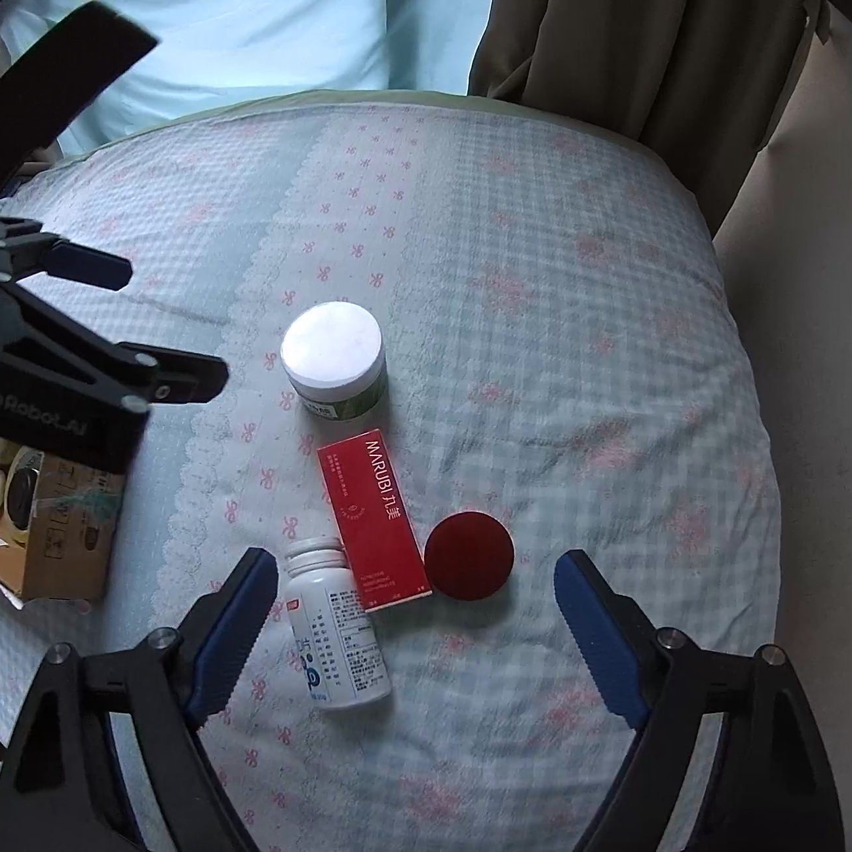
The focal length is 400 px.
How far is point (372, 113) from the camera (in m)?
0.41
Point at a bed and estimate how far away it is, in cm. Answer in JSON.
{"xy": [543, 261], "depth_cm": 32.7}
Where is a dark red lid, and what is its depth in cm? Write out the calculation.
Position in the image: (468, 558)
Edges: (424, 556), (514, 556)
Span in pixels = 514 - 424 = 90 px
Physical span ~ 5.2 cm
Depth = focal length * physical span / span in pixels = 400 * 5.2 / 90 = 23.1 cm
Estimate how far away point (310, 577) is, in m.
0.22
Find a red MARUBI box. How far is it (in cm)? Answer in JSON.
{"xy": [376, 520], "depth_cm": 23.0}
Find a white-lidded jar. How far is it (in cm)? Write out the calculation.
Position in the image: (333, 361)
Edges: (290, 381), (382, 340)
Span in pixels = sqrt((382 - 290)**2 + (381 - 340)**2) = 101 px
Physical span ~ 6.4 cm
Depth = focal length * physical span / span in pixels = 400 * 6.4 / 101 = 25.3 cm
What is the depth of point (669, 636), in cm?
7.1
